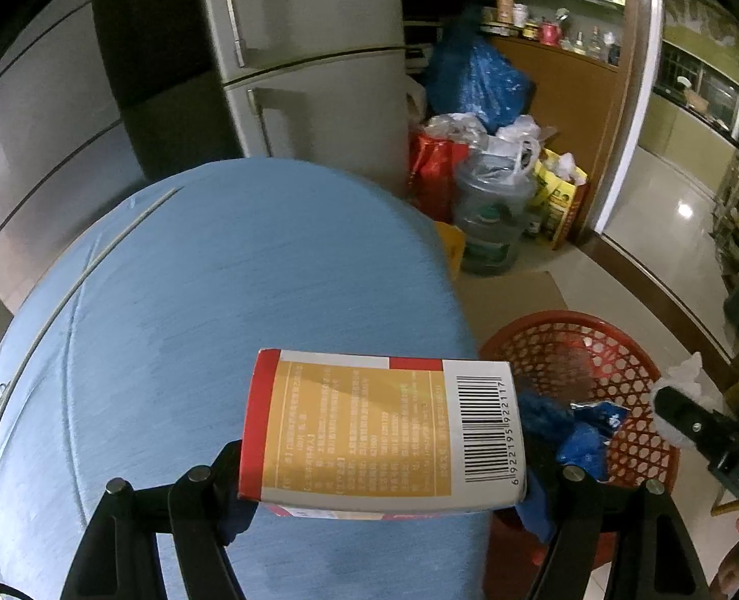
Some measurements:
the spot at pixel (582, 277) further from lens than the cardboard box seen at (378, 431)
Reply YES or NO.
YES

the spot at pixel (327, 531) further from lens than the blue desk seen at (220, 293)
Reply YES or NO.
NO

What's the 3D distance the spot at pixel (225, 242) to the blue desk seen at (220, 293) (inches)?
about 3.1 in

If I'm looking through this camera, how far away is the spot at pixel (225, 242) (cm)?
about 31.2 cm

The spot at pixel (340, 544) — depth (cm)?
about 13.0 cm

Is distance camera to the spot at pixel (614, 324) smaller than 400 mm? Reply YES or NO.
NO

